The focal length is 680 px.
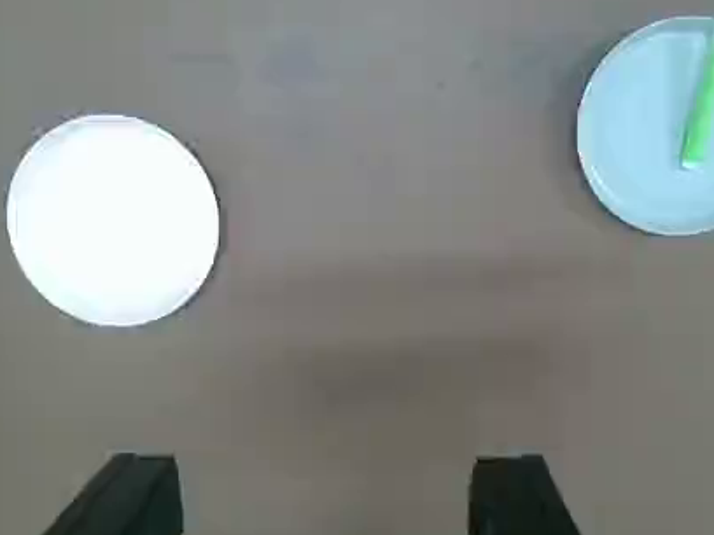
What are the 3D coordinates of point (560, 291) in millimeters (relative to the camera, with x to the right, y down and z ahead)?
(184, 21, 608)

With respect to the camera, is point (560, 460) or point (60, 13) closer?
point (60, 13)

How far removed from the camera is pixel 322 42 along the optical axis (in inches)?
22.71

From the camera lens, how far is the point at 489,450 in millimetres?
628

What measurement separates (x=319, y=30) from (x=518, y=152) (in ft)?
0.66

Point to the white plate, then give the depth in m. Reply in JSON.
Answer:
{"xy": [112, 219], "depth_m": 0.598}

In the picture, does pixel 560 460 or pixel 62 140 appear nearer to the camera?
pixel 62 140

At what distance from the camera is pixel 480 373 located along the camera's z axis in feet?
2.04

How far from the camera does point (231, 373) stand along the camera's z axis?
2.047 feet

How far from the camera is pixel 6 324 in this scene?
0.62 m

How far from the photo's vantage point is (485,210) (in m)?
0.60

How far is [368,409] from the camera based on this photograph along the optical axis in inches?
24.69

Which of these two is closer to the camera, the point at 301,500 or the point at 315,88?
the point at 315,88

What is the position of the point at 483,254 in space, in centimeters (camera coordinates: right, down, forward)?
(11.3, -1.2, 60.4)

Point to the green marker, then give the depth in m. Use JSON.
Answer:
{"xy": [706, 90], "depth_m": 0.563}

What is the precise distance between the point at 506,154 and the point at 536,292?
0.13 meters

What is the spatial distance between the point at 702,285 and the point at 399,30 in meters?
0.35

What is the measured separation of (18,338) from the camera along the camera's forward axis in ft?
2.04

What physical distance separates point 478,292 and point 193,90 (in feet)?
1.01

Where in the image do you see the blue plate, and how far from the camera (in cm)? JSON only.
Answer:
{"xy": [632, 152], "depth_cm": 58.2}
